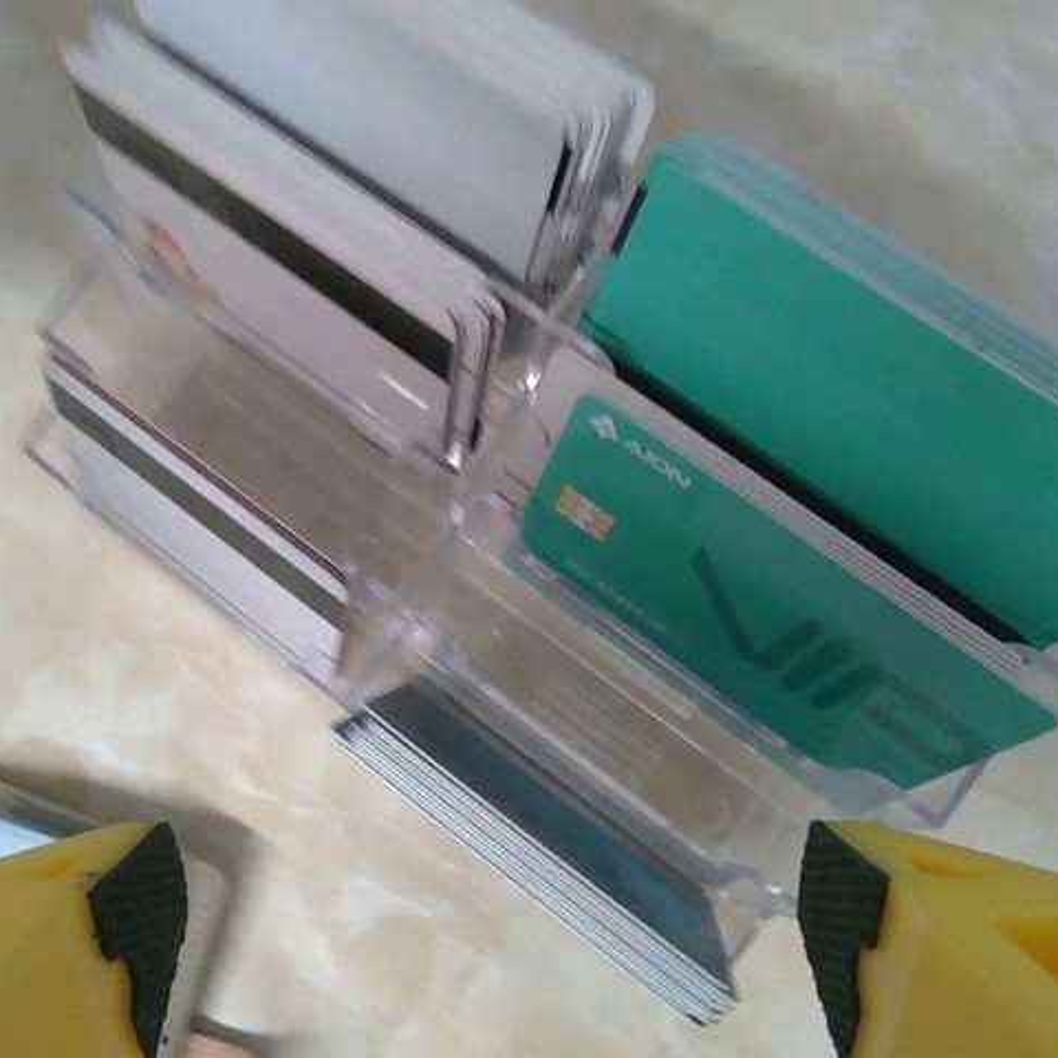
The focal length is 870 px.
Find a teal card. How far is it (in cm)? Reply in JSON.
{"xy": [770, 622], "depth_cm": 14.4}
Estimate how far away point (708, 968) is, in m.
0.16
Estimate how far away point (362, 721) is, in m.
0.17
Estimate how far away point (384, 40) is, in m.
0.12
